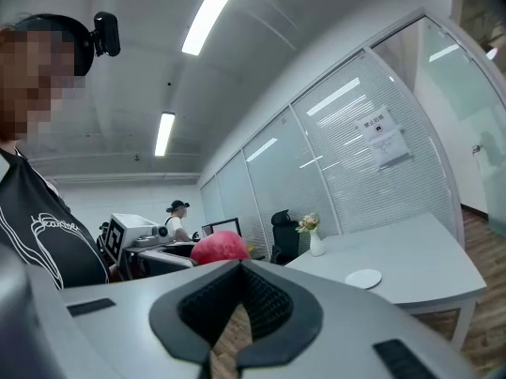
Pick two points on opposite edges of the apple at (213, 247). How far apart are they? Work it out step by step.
Real span ≈ 6.5 cm
Opposite edges: (192, 250), (244, 243)
Span in pixels = √((244 − 192)² + (250 − 243)²) = 52 px
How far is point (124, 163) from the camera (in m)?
3.309
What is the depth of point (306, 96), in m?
1.443
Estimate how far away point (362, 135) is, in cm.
103.7
